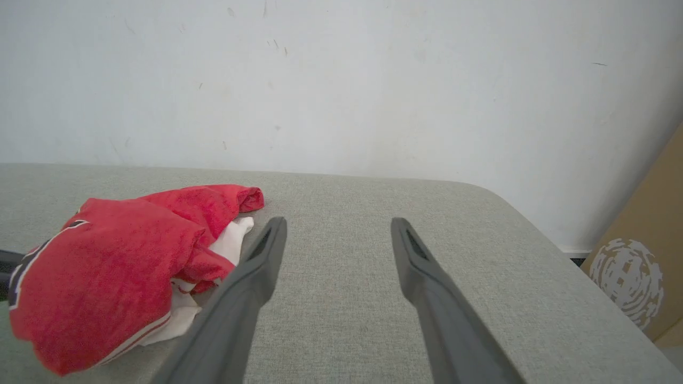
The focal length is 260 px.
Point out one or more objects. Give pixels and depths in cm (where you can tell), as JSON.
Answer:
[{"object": "scuffed white wall", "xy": [342, 80], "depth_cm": 54.0}, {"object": "swirl-printed cardboard box", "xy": [653, 213]}]

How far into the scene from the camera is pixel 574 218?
2.385 ft

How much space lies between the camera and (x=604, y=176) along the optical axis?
65.9 cm

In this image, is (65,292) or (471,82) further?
(471,82)

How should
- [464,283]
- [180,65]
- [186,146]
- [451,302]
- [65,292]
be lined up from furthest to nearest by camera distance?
1. [186,146]
2. [180,65]
3. [464,283]
4. [65,292]
5. [451,302]

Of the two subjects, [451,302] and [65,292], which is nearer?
[451,302]

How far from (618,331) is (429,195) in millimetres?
265

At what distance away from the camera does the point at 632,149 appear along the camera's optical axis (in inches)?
24.49

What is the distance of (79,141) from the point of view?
59.8 cm

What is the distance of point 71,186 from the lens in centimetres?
36.9

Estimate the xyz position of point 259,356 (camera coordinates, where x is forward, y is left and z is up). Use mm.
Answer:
(191, 59, -122)

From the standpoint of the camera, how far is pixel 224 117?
1.891 ft

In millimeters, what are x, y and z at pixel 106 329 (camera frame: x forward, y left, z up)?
(147, 136, -81)

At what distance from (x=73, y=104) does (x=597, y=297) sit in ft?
3.15

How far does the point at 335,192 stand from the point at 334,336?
23.1 centimetres

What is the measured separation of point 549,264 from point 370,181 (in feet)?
0.89

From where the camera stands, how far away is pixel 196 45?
503 millimetres

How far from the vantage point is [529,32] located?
1.628ft
